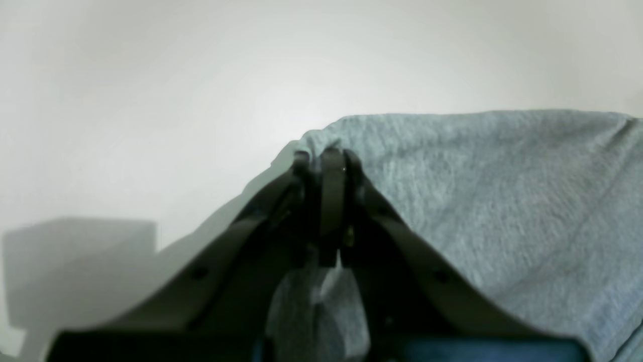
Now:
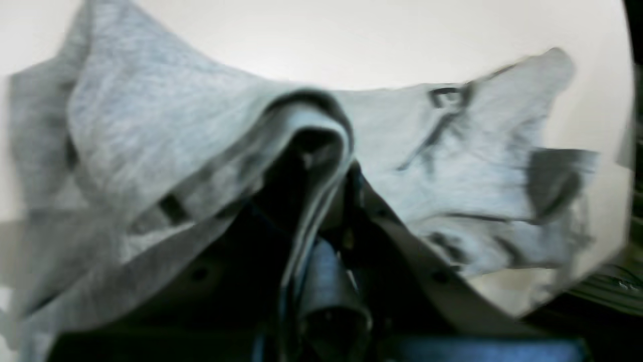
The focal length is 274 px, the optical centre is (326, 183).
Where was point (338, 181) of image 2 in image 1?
moved
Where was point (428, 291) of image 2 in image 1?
on the gripper
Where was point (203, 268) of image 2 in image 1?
on the gripper
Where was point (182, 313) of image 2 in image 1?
on the gripper
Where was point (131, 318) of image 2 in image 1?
on the gripper
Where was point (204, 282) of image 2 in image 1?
on the gripper
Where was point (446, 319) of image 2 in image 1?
on the gripper
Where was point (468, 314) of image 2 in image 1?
on the gripper
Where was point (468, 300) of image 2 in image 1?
on the gripper
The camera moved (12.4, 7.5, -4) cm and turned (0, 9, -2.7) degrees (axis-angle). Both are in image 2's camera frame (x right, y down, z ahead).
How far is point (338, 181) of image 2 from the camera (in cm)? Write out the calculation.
Same point in image 1: it moved, so can't triangulate
Depth by eye ≈ 9.9 cm
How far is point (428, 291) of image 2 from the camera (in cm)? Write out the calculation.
Same point in image 1: it moves with the camera, so can't triangulate
Depth by eye ≈ 5.8 cm
